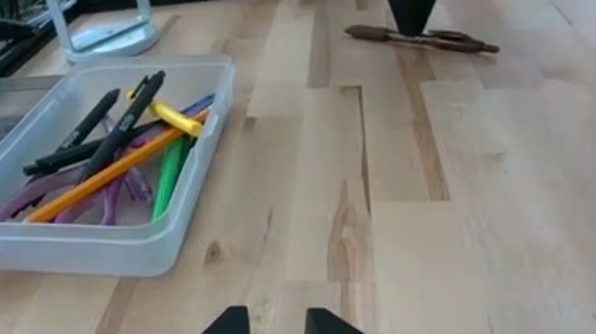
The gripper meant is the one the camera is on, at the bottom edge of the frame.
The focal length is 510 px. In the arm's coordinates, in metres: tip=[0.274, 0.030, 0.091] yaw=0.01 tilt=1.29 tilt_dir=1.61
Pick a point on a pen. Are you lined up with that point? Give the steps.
Pen: pixel (423, 40)
Where the gripper would land if lowered vertically: below the picture
Error right in the picture ~ 0.153 m
Error up in the picture ~ 0.383 m
Picture right, in the arm's axes = (cos(yaw), sin(yaw)) = (cos(0.01), sin(0.01)) = (1.000, 0.010)
Picture up, in the arm's axes = (-sin(yaw), cos(yaw)) = (-0.010, 1.000)
Move = error right * picture right + error up * picture up = 0.153 * (1.000, 0.010) + 0.383 * (-0.010, 1.000) = (0.149, 0.385) m
New position = tip + move = (0.274, 0.030) + (0.149, 0.385) = (0.423, 0.415) m
Distance to move = sqrt(0.149**2 + 0.385**2) = 0.413 m
Lined up (within 0.02 m)? 0.413 >= 0.02, so no
